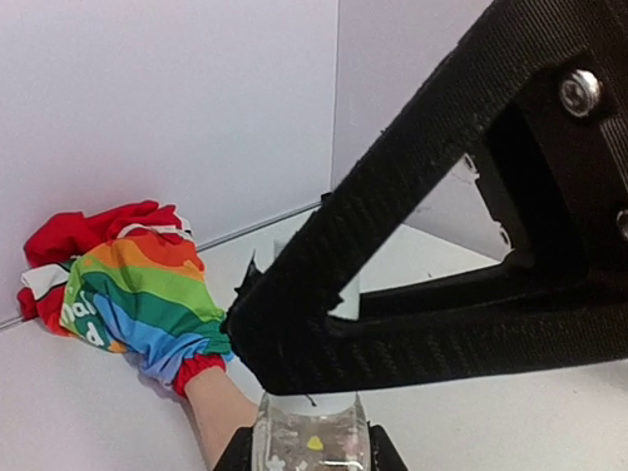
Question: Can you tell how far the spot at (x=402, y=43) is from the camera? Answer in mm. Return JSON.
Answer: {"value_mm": 714}

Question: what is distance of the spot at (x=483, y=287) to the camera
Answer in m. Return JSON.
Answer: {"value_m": 0.081}

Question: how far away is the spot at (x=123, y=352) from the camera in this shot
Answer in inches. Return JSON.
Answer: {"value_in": 18.2}

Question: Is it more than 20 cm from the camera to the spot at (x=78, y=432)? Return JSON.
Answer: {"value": true}

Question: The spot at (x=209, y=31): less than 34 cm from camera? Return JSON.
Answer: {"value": false}

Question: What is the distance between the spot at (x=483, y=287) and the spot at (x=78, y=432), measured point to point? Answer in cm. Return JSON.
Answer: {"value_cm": 42.2}

